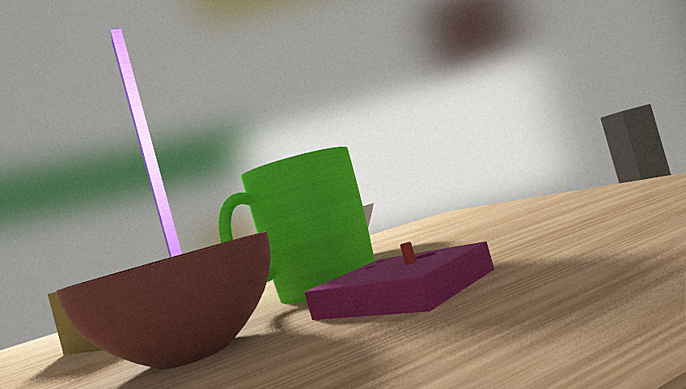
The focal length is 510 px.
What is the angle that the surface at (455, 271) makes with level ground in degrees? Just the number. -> 90
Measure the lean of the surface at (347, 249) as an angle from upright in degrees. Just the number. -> 4
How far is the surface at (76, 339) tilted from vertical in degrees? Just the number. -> 0
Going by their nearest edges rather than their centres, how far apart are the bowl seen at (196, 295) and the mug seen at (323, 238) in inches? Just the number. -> 0.6
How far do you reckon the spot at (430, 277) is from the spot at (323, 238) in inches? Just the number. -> 5.6
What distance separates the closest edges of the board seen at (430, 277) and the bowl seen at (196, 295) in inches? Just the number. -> 1.0
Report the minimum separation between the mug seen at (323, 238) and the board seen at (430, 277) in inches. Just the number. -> 1.1
